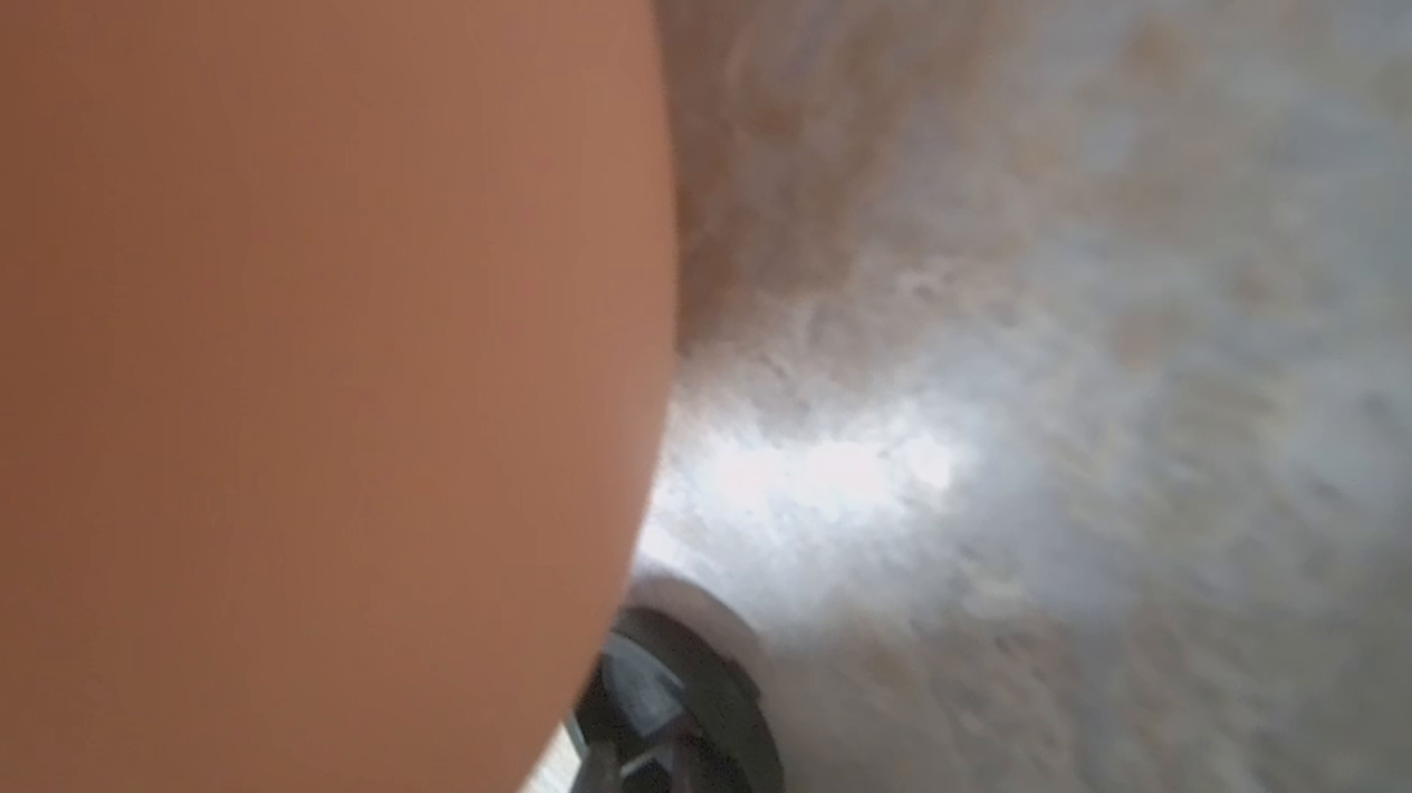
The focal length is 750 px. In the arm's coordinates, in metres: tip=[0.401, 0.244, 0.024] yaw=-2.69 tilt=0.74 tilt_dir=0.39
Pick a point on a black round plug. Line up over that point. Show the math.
Black round plug: at (727, 705)
Spot straight below the gripper: (650, 776)
Offset right in the picture ≈ 0.008 m
Offset up in the picture ≈ 0.014 m
Picture right, in the arm's axes = (cos(yaw), sin(yaw)) = (cos(-2.69), sin(-2.69)) = (-0.900, -0.436)
Picture up, in the arm's axes = (-sin(yaw), cos(yaw)) = (0.436, -0.900)
Move = offset right * picture right + offset up * picture up = 0.008 * (-0.900, -0.436) + 0.014 * (0.436, -0.900) = (-0.001, -0.016) m
Goal = tip + move = (0.401, 0.244) + (-0.001, -0.016) = (0.400, 0.228) m
Distance to move = sqrt((-0.001)^2 + (-0.016)^2) = 0.016 m
Lined up before the move (within 0.02 m)? 0.016 < 0.02, so yes
